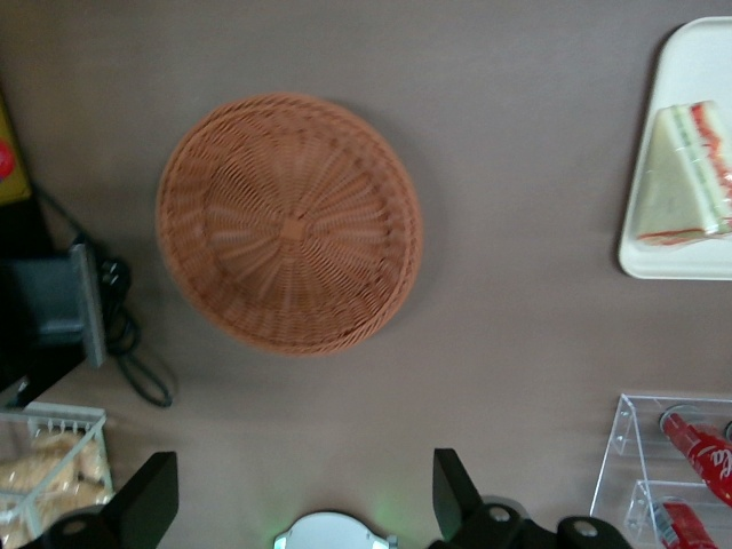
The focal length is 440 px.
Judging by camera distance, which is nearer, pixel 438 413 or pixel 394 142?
pixel 394 142

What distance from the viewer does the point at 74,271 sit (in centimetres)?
49.0

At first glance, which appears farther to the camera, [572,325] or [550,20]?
[572,325]

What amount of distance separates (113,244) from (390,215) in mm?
357

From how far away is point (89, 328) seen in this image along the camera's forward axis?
51.0 centimetres

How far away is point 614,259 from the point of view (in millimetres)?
522

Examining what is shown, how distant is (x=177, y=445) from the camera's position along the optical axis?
67.8cm

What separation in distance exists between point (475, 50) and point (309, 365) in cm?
42.9

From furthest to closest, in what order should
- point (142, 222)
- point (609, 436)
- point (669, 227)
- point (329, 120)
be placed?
1. point (609, 436)
2. point (142, 222)
3. point (669, 227)
4. point (329, 120)

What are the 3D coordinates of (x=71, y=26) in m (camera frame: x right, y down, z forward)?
(-0.320, -0.272, 0.475)

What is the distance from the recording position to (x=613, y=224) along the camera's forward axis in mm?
508

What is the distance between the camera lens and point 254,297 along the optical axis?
0.56m

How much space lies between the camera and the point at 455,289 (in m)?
0.55

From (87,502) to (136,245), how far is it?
410mm

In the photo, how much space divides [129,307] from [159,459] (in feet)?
1.74

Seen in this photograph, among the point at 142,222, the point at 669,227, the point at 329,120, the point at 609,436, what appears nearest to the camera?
the point at 329,120

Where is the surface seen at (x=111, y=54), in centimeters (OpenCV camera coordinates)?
(-28.2, -24.7, 48.2)

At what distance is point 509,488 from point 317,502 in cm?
29.6

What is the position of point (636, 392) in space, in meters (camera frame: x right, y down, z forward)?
(0.353, 0.149, 0.582)

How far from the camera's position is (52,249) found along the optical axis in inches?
22.49

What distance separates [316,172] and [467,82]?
0.19 m

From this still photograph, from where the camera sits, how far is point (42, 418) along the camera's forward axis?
0.65m
